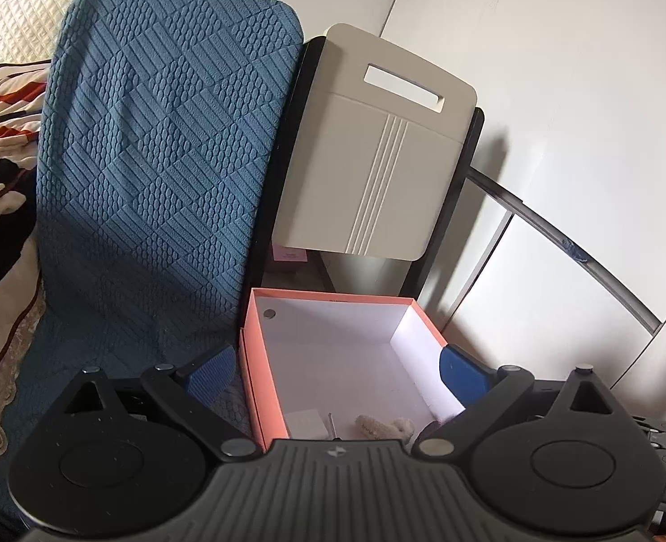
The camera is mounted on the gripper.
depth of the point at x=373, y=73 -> 43.6 cm.
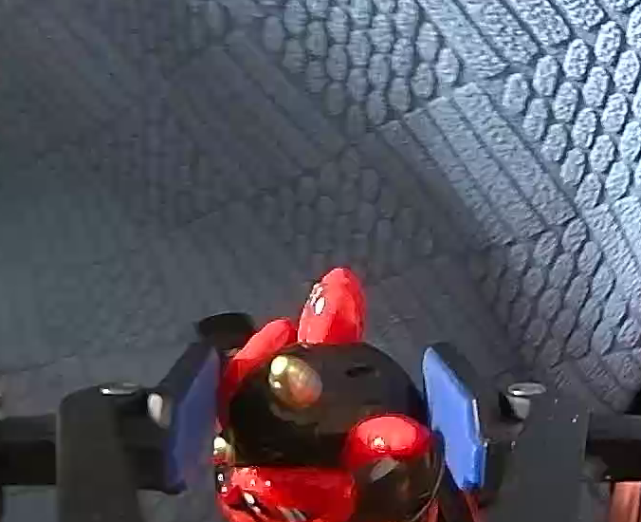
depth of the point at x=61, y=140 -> 31.6 cm.
